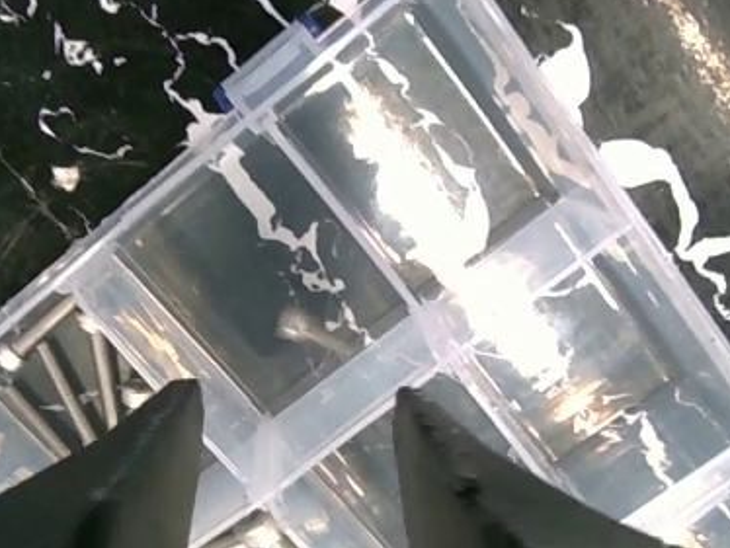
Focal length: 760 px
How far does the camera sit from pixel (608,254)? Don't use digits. two hundred three millimetres
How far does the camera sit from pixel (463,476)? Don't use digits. ninety-nine millimetres
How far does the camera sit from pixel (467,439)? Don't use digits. one hundred fifteen millimetres
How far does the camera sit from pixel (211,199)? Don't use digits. one hundred eighty-eight millimetres
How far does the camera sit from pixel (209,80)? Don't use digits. one hundred eighty-two millimetres
